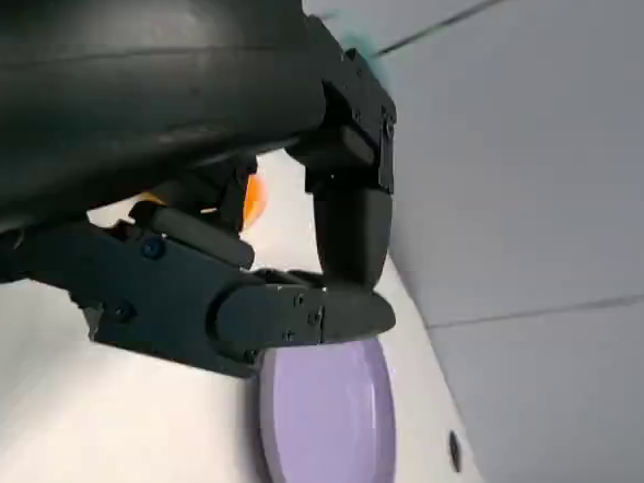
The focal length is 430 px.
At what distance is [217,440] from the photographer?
24.1 centimetres

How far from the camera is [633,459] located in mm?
531

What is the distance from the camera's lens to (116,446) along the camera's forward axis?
0.192 m

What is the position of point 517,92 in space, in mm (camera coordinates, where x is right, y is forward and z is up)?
(203, 439, 156)

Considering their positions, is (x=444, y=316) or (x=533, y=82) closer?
(x=533, y=82)

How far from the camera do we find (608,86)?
1.324ft

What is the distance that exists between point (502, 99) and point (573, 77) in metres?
0.068

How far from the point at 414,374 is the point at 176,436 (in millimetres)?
350

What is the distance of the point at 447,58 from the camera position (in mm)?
458

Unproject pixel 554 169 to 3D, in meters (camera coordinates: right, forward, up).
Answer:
(0.248, 0.450, 0.077)

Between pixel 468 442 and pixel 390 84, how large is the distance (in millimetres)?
519

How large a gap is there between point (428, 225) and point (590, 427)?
1.101 ft

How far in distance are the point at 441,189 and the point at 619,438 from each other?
0.389 meters

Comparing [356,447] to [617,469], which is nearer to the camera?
[356,447]

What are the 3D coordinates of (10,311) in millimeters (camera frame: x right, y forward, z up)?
(-122, 169, -28)

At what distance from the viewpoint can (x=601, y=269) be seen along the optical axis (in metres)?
0.464

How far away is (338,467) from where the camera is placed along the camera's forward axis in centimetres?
32.0

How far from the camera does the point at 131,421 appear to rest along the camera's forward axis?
0.201 m

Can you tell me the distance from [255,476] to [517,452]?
0.492m

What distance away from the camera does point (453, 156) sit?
1.612 feet

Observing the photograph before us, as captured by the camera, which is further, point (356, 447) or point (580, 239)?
point (580, 239)
